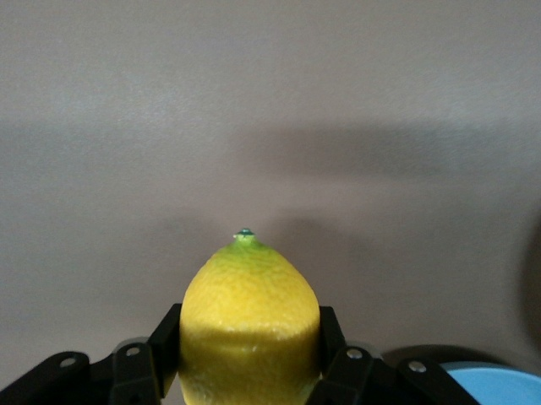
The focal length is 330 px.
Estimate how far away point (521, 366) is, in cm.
23.4
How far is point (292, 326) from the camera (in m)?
0.12
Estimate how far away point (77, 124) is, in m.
0.20
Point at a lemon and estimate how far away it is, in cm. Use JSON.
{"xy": [250, 311], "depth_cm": 11.9}
